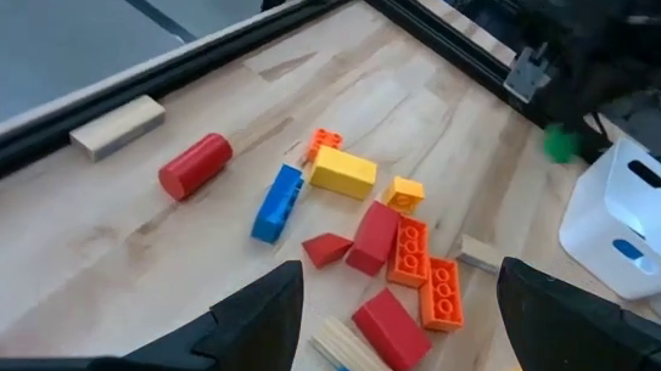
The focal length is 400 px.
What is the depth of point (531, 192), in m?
0.538
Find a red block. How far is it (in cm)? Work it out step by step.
Location: (396, 336)
Opposite edges: (368, 302), (417, 362)
Apparent span = sqrt((417 - 368)^2 + (362 - 302)^2) = 77 px
True span: about 6.0 cm
Distance from the camera = focal length * true span / apparent span = 400 * 6.0 / 77 = 31.2 cm
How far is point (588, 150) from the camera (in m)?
0.638
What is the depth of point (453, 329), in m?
0.353
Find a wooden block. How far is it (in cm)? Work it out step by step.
Location: (108, 133)
Opposite edges: (80, 148), (162, 107)
Apparent span = sqrt((162 - 80)^2 + (148 - 107)^2) = 92 px
True span: about 7.7 cm
Distance from the camera = focal length * true span / apparent span = 400 * 7.7 / 92 = 33.5 cm
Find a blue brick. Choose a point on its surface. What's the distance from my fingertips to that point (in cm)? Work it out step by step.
Where the fingertips would meet: at (399, 280), depth: about 11.0 cm
Blue brick: at (276, 207), depth: about 33.1 cm
Forward = object depth - fingertip depth = 33.1 - 11.0 = 22.1 cm
Right of the fingertips: about -8.2 cm
Down from the fingertips: about -2.3 cm
Total distance = sqrt(forward^2 + right^2 + down^2) = sqrt(22.1^2 + (-8.2)^2 + (-2.3)^2) = 23.7 cm
